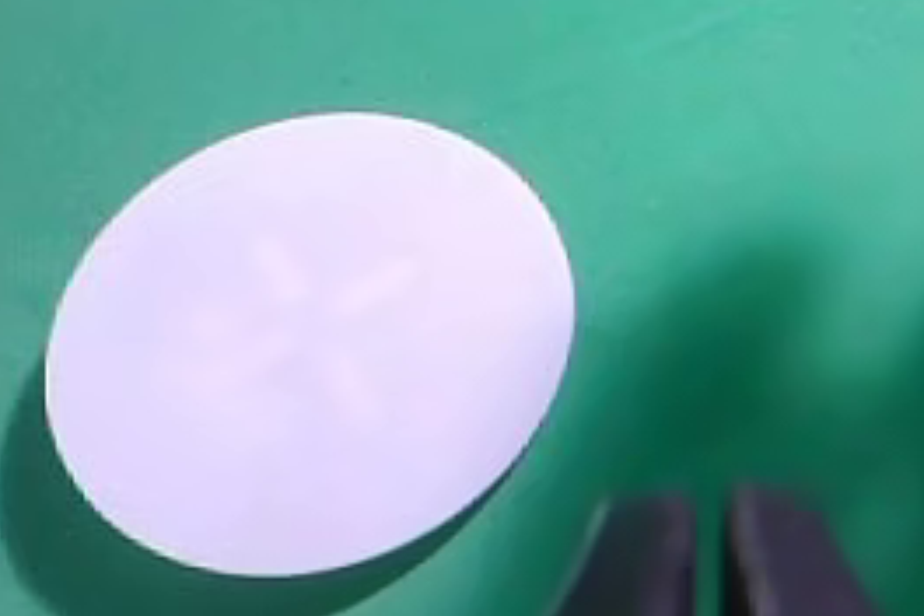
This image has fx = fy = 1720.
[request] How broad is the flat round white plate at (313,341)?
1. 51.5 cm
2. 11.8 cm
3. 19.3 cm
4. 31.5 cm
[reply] 2.
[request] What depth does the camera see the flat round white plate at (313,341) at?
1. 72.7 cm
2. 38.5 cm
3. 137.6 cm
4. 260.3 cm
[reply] 2.
